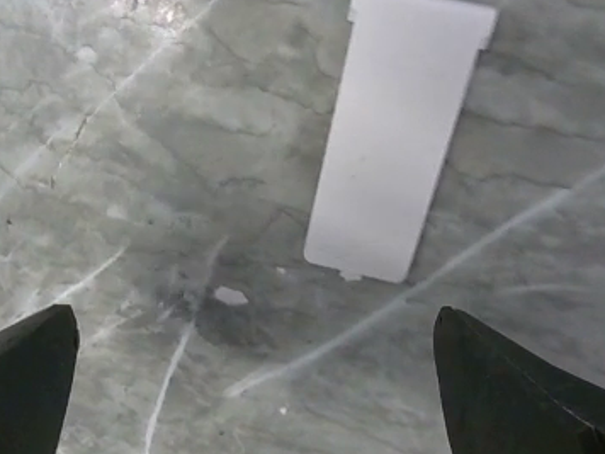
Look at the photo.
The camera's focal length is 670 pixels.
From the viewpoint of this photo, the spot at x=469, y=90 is 135 millimetres away.
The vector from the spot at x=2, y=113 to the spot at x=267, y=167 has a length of 63 millimetres.
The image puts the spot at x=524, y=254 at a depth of 150 millimetres.
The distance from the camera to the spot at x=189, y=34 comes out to 137 millimetres.
